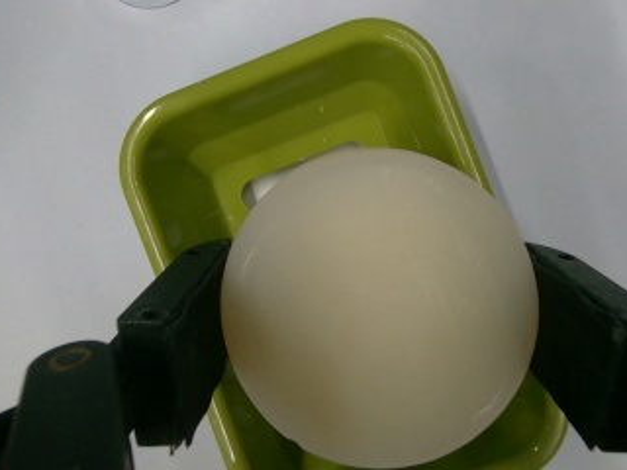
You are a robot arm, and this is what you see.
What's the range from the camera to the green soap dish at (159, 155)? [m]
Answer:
0.126
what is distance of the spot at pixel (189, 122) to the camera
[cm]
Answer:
12.4
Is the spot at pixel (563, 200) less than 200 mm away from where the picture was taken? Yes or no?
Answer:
yes
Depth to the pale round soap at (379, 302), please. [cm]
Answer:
7.6
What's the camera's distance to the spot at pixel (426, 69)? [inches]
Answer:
4.4
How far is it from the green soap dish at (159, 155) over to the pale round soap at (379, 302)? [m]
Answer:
0.083
